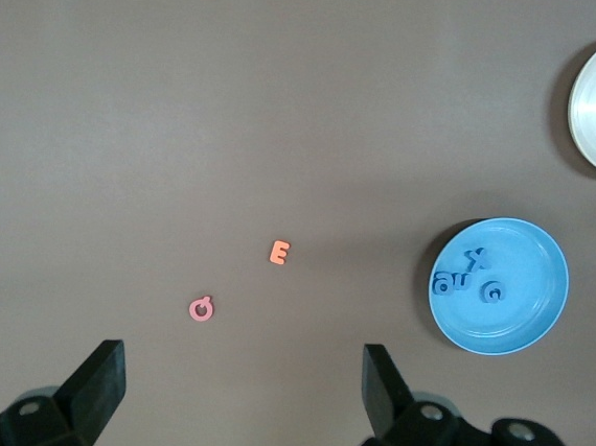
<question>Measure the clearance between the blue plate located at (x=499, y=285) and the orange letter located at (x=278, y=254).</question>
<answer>~0.204m</answer>
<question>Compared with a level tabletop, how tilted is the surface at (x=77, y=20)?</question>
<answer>~0 deg</answer>
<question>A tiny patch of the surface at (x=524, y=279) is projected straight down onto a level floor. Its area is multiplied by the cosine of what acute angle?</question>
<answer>~3 deg</answer>
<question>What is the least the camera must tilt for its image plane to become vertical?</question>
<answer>~80 deg</answer>
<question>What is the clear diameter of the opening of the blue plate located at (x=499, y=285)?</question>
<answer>~0.183m</answer>
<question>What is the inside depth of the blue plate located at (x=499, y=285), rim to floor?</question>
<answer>~0.020m</answer>
